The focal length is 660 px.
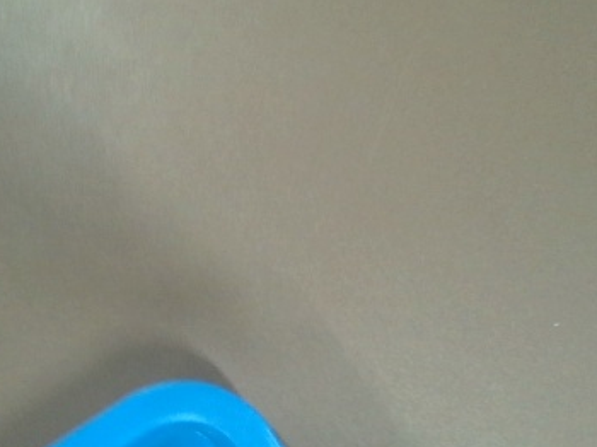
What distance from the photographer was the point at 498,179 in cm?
27.6

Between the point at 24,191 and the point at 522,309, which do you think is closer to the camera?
the point at 24,191

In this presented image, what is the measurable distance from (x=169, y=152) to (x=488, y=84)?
132mm

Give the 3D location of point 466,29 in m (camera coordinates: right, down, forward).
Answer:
(0.067, -0.078, 0.279)

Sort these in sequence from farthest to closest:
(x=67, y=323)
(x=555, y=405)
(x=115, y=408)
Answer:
(x=555, y=405) → (x=67, y=323) → (x=115, y=408)

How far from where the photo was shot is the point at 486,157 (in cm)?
27.6

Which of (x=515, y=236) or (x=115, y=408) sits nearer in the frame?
(x=115, y=408)

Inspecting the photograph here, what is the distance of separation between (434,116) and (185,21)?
4.22 inches

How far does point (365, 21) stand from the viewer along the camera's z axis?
0.27 m

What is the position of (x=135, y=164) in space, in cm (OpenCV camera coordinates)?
(-6.5, -2.3, 25.8)

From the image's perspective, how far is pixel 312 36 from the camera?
0.888ft

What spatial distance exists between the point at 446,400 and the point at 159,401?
4.54 inches

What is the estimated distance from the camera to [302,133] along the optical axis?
267 millimetres

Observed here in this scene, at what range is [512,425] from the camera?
0.27 m

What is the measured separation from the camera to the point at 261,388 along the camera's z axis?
0.847ft

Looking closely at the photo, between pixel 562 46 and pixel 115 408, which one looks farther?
pixel 562 46

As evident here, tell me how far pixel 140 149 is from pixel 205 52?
0.05 meters

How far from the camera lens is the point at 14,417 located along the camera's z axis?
0.24 metres

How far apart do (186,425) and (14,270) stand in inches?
3.61

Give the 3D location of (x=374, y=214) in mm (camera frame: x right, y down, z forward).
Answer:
(30, -4, 269)

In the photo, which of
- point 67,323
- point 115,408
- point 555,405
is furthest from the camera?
point 555,405

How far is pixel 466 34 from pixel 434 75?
0.85 inches

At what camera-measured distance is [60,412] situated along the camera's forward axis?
0.813 ft
